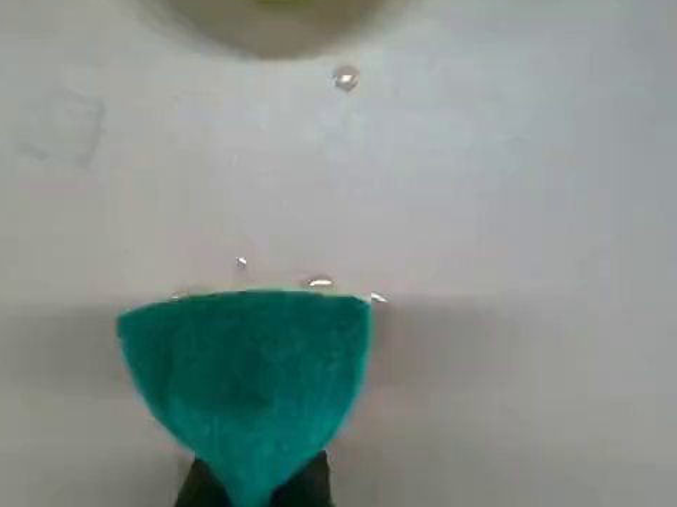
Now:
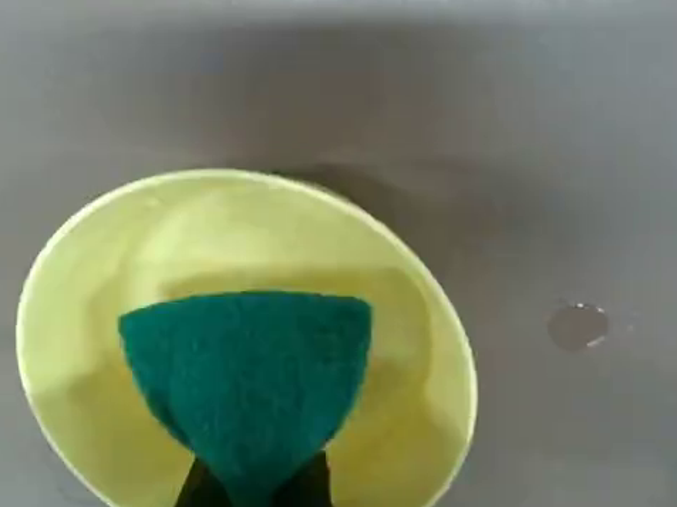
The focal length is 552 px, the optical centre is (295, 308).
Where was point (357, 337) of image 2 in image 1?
moved
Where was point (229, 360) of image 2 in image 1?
moved
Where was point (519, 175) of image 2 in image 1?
out of view
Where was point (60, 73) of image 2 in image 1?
out of view
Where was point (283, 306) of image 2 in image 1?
moved
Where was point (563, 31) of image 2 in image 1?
out of view
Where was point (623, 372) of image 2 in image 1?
out of view
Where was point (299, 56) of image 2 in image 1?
out of view
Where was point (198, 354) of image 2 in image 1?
moved
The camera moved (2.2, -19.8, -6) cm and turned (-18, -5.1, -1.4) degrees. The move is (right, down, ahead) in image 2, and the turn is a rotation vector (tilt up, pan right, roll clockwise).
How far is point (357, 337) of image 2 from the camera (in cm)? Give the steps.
Match in image 1: it moved, so can't triangulate
Estimated depth ≈ 14.1 cm
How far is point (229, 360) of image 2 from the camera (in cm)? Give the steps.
Match in image 1: it moved, so can't triangulate
Estimated depth ≈ 13.5 cm
